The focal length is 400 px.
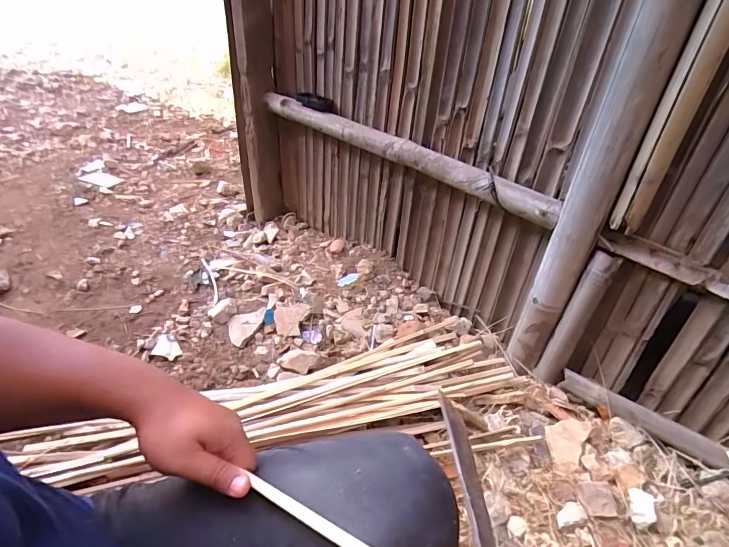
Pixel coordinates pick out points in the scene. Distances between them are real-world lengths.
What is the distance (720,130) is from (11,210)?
1.918m

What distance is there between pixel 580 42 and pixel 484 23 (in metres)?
0.194

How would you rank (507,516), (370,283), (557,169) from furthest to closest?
(370,283), (557,169), (507,516)

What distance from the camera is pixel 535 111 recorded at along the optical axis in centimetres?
78.7

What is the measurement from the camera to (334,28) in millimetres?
1030

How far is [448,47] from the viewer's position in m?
0.860

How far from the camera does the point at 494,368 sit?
2.923ft

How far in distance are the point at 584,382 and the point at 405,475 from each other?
2.068ft

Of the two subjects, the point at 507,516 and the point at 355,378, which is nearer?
the point at 507,516

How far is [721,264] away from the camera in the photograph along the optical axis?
2.223 feet

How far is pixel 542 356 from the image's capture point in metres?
0.894

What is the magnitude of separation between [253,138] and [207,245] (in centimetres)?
37.1

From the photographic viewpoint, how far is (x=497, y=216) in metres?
0.901

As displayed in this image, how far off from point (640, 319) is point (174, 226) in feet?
4.459

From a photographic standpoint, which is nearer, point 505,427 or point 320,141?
point 505,427

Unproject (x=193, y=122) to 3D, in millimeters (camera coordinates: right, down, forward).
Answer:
(-926, -819, 2182)

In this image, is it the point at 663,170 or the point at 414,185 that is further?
the point at 414,185

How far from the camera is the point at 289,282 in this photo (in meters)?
1.095

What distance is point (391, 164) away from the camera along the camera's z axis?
0.985 meters

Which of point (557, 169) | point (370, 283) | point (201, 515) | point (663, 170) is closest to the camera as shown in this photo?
point (201, 515)

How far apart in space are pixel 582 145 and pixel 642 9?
20.8 centimetres

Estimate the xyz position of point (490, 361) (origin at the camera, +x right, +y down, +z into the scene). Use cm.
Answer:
(28.6, 20.0, 91.0)

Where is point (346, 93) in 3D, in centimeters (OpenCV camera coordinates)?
(-4.8, -48.9, 109.1)
